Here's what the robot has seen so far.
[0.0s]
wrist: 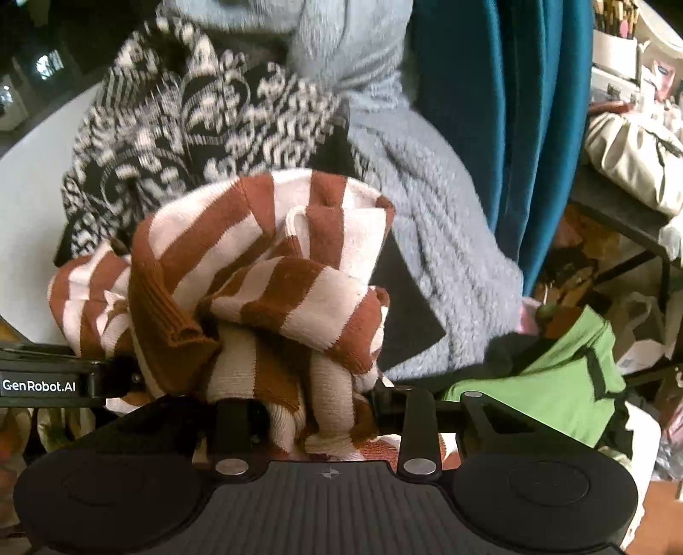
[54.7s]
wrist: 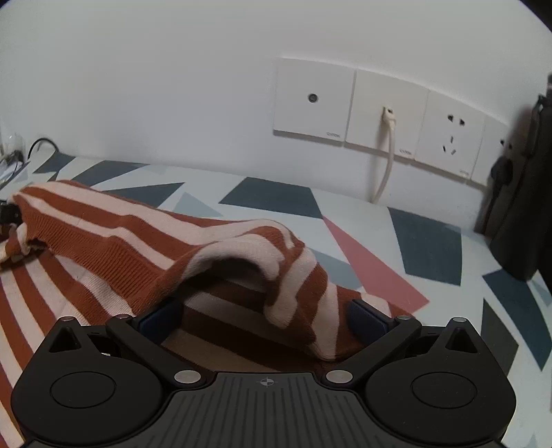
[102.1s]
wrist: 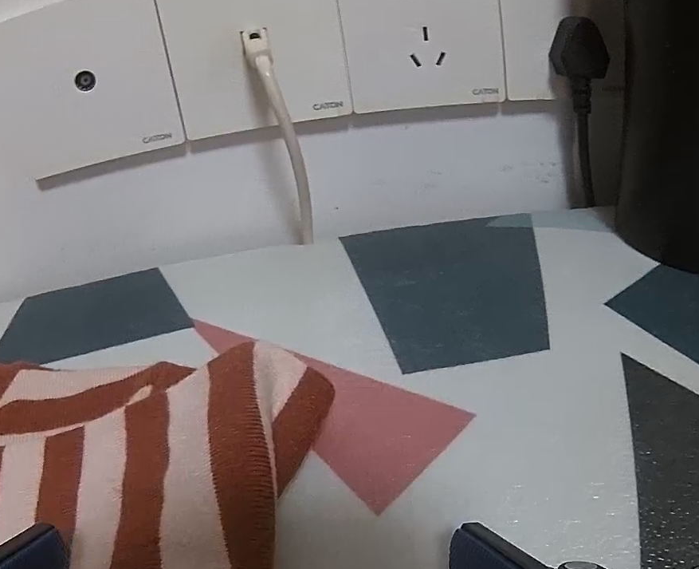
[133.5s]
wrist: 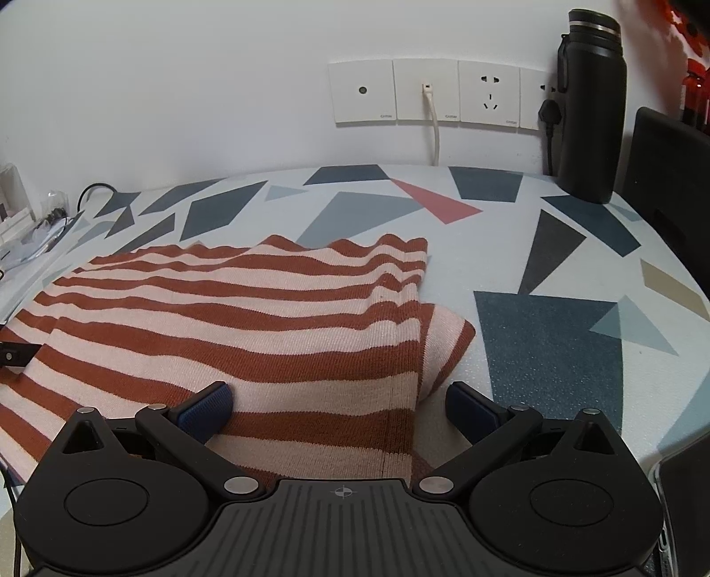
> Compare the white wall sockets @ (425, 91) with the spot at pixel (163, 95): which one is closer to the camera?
white wall sockets @ (425, 91)
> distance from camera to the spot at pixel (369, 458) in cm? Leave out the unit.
10.6
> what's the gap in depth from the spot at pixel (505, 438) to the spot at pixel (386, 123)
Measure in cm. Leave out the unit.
33.4
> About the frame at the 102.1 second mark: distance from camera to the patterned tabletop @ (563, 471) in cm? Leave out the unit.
17.5
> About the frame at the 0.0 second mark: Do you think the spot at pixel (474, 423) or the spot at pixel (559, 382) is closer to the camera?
spot at pixel (474, 423)
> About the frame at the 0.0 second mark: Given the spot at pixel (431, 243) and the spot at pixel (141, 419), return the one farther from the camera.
spot at pixel (431, 243)
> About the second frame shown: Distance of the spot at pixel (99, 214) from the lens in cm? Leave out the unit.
18.4
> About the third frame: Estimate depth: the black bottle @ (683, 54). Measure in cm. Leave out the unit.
23.2
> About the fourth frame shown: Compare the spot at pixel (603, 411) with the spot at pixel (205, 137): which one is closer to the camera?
spot at pixel (603, 411)
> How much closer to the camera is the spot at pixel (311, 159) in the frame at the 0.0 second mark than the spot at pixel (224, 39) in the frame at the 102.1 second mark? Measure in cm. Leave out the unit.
11.4
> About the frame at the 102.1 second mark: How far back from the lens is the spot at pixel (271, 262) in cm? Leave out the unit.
30.6
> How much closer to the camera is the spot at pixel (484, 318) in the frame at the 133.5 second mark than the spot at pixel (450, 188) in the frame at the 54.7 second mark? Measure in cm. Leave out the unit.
6.7
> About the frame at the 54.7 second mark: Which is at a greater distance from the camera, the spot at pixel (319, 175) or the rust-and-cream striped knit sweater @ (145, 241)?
spot at pixel (319, 175)
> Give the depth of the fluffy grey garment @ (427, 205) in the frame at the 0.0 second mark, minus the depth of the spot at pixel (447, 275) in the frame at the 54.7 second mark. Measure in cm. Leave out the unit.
6.8
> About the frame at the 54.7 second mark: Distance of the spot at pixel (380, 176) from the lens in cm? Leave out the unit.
28.5
